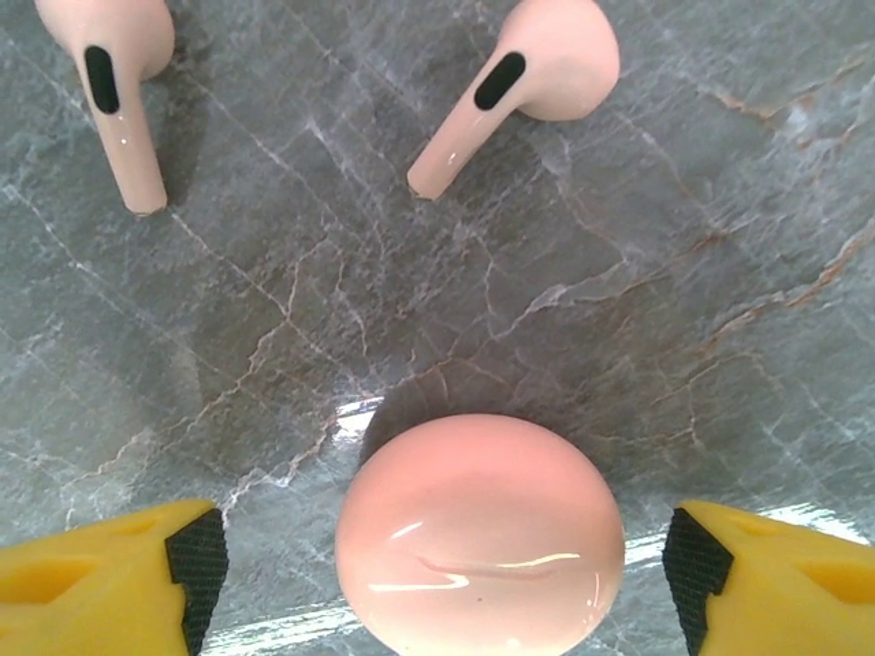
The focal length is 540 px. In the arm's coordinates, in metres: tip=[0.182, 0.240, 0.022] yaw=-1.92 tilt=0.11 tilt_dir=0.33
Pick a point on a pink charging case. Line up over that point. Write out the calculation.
Pink charging case: at (479, 537)
Spot straight below the gripper: (445, 524)
Offset right in the picture ≈ 0.005 m
Offset up in the picture ≈ 0.006 m (measured in the arm's xy plane; from this camera angle, the point appears below the landing spot)
Picture right, in the arm's axes = (cos(yaw), sin(yaw)) = (cos(-1.92), sin(-1.92)) = (-0.342, -0.940)
Picture up, in the arm's axes = (-sin(yaw), cos(yaw)) = (0.940, -0.342)
Move = offset right * picture right + offset up * picture up = 0.005 * (-0.342, -0.940) + 0.006 * (0.940, -0.342) = (0.004, -0.007) m
Goal = tip + move = (0.182, 0.240) + (0.004, -0.007) = (0.186, 0.233) m
Distance to move = sqrt(0.004^2 + (-0.007)^2) = 0.008 m
Already lined up (within 0.02 m)? 0.008 < 0.02, so yes
